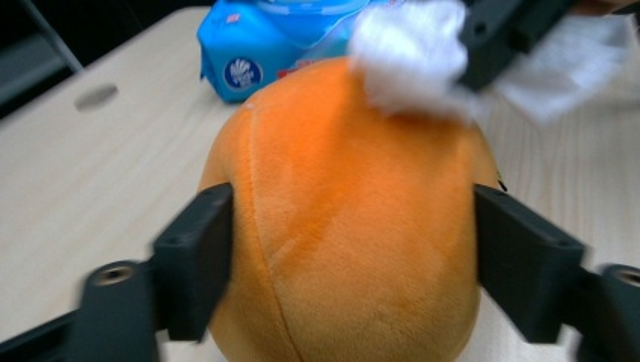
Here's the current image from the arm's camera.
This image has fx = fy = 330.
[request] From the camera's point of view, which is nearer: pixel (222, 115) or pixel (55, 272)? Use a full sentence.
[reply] When pixel (222, 115) and pixel (55, 272) are compared by distance to the camera, the closer is pixel (55, 272).
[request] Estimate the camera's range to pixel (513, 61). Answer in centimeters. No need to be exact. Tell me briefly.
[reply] The camera's distance to pixel (513, 61) comes out to 9 centimeters.
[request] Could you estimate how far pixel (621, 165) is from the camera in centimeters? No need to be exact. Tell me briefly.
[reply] Measured from the camera, pixel (621, 165) is 20 centimeters away.
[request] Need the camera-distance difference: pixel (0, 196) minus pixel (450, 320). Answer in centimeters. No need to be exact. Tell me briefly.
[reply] Depth-wise, pixel (0, 196) exceeds pixel (450, 320) by 20 centimeters.
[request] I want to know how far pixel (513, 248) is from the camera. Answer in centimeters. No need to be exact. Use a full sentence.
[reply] From where the picture was taken, pixel (513, 248) is about 7 centimeters away.
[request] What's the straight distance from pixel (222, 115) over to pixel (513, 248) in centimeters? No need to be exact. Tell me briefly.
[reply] The distance of pixel (222, 115) from pixel (513, 248) is about 28 centimeters.
